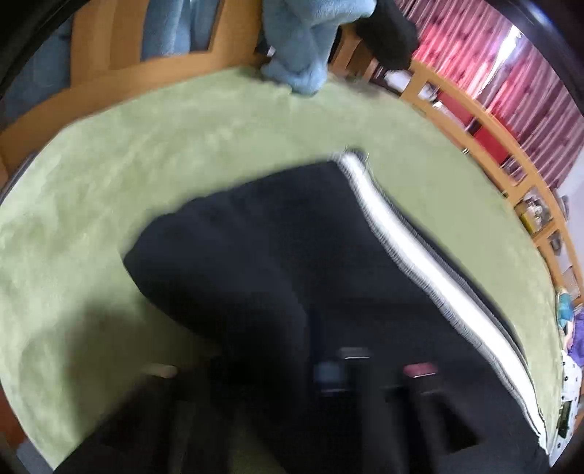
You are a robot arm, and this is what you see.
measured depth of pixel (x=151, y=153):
0.15 m
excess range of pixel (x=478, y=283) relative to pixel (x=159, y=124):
0.04 m
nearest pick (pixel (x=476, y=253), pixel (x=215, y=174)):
pixel (x=215, y=174)
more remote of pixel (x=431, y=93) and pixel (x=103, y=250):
pixel (x=431, y=93)
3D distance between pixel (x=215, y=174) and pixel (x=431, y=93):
2.05 m
